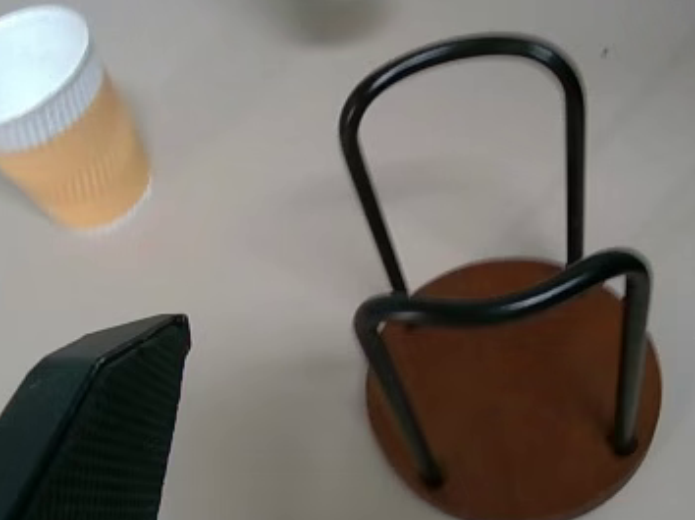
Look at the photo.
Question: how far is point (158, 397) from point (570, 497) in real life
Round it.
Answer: Approx. 0.19 metres

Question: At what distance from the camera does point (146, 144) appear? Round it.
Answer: Approx. 0.40 metres

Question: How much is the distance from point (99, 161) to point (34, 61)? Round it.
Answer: Approx. 0.05 metres

